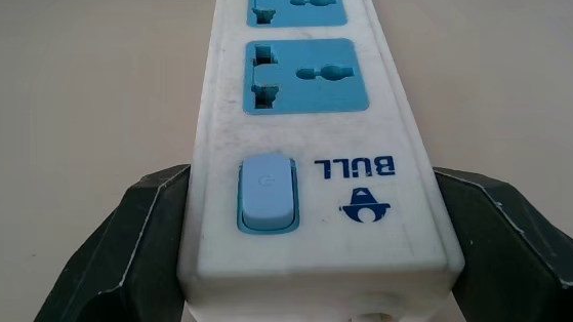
**Question:** Should I tell someone to clear more table space for the power strip than for the blue switch?
**Answer:** yes

**Question:** Is it false that the power strip is smaller than the blue switch in real life?
**Answer:** yes

